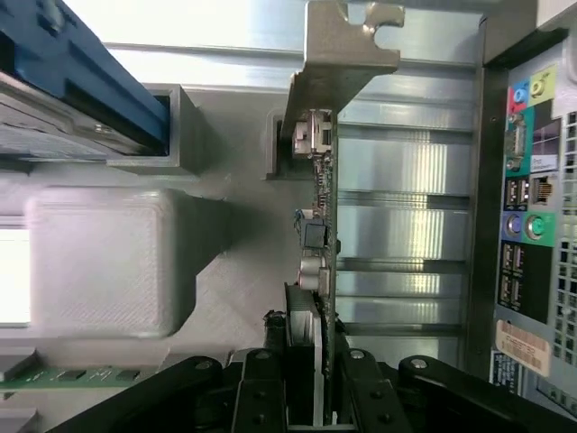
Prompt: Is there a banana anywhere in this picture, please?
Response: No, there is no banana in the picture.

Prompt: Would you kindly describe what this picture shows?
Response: A black gripper holds a thin circuit board with a silver metal bracket at its end, above a metallic surface with a pale rounded block and a blue object on the left and a panel of colorful computer ports on the right.

Prompt: In this picture, how far from the camera is the point at 321,225? Roughly is fine. Use a full sentence.
Response: Seen from the camera, the point at 321,225 lies at a depth of 13 centimetres.

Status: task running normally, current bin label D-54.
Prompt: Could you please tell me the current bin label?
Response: It is D-54.

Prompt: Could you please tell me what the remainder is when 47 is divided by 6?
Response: The remainder is 5, since 6 times 7 is 42 and 47 minus 42 is 5.

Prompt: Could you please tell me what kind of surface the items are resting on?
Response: The items are on a shiny, silver-grey metallic surface, part of which has raised ridges.

